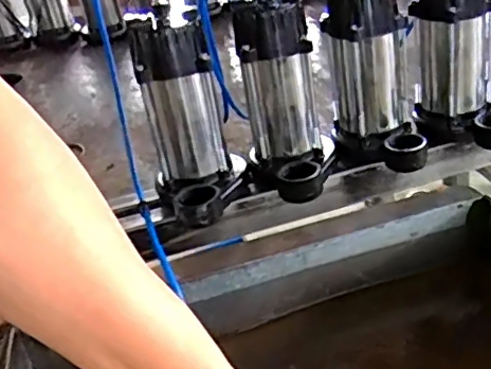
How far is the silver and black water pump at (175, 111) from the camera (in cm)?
72.9
